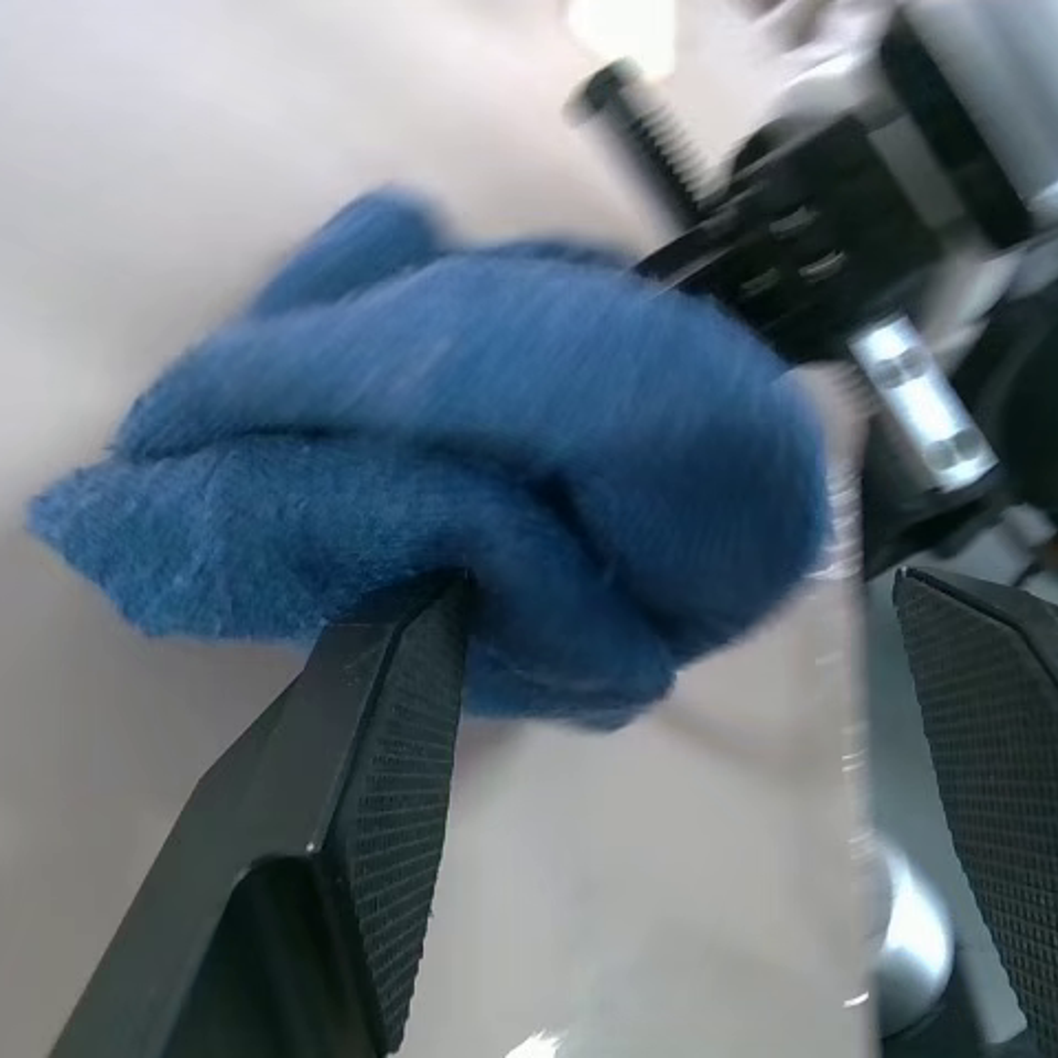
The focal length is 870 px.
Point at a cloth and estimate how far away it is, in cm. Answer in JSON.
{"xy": [547, 424], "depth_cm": 9.4}
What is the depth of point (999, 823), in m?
0.077
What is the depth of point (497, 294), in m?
0.099
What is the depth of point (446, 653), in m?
0.096
